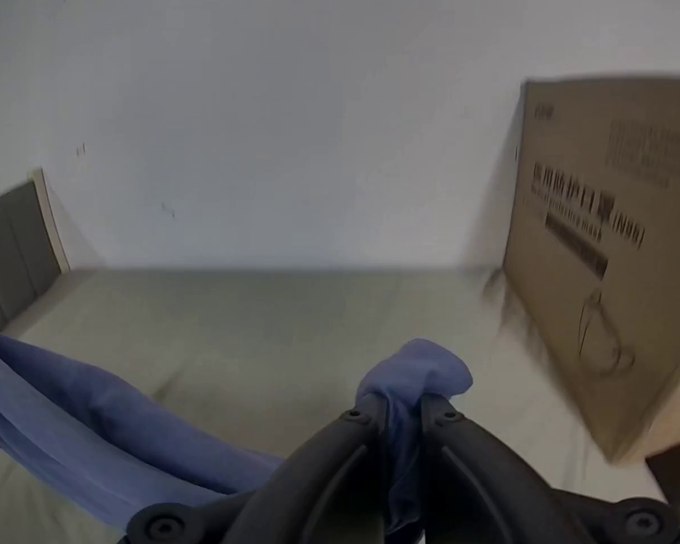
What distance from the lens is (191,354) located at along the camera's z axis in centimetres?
56.2

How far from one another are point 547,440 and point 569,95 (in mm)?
563

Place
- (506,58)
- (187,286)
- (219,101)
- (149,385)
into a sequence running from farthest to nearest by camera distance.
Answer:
1. (187,286)
2. (219,101)
3. (506,58)
4. (149,385)

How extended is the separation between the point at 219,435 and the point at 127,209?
764 millimetres

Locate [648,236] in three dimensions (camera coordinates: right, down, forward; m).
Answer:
(0.355, -0.041, 0.254)

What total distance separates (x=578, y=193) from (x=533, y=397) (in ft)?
1.121

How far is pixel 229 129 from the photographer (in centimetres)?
71.1

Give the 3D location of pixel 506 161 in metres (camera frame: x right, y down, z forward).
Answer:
(0.390, -0.267, 0.663)

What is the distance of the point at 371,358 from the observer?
531 mm

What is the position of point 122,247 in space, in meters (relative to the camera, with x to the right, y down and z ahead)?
(-0.718, -0.074, 0.913)

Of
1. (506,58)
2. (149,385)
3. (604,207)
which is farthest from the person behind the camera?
(506,58)

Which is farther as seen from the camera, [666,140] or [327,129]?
[327,129]

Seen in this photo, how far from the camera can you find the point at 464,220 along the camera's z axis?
752 mm

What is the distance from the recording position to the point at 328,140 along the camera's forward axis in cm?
70.1

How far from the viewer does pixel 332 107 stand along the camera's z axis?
662 mm

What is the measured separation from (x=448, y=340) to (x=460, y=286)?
0.206m

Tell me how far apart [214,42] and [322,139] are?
369 millimetres

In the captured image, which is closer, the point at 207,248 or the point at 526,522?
the point at 526,522

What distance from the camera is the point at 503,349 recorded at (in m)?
0.515

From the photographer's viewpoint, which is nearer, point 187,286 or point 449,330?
point 449,330

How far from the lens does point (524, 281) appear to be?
0.639 m

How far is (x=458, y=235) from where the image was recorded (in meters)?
0.772

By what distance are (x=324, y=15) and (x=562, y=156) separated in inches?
22.70
